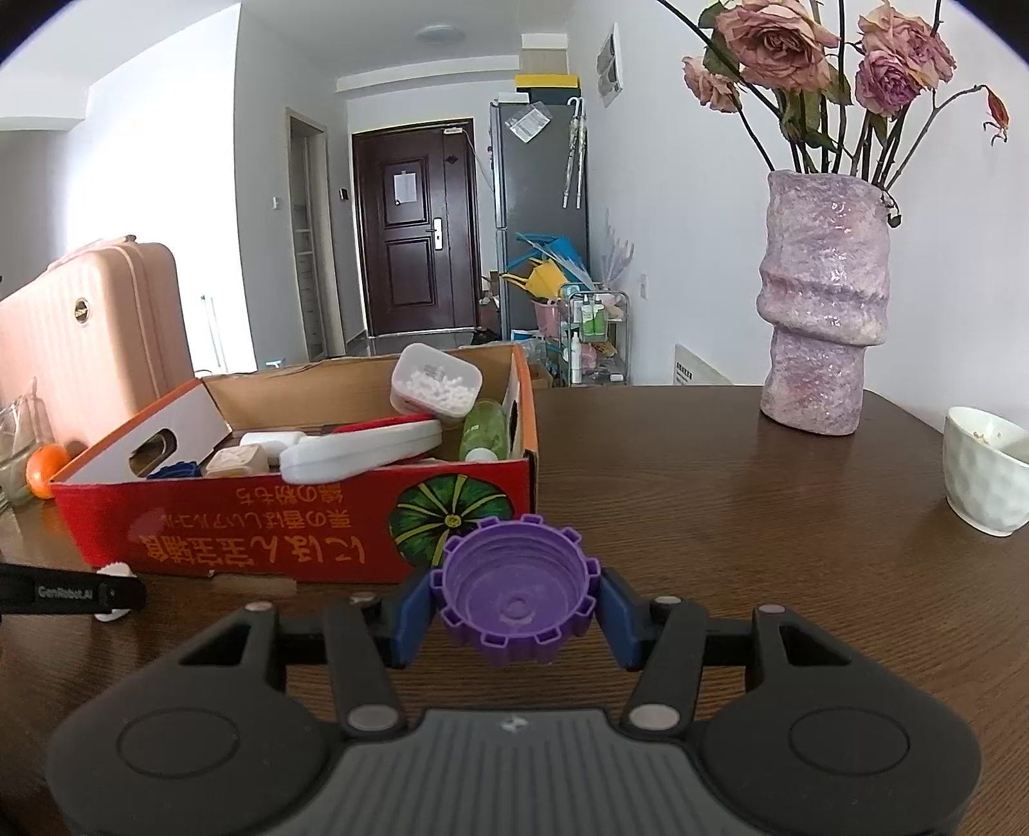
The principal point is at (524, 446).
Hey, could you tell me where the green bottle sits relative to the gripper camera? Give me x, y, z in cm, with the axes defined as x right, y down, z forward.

(-2.2, -1.5, 32.7)

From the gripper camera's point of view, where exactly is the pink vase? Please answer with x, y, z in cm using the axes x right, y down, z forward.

(25.9, -14.1, 32.6)

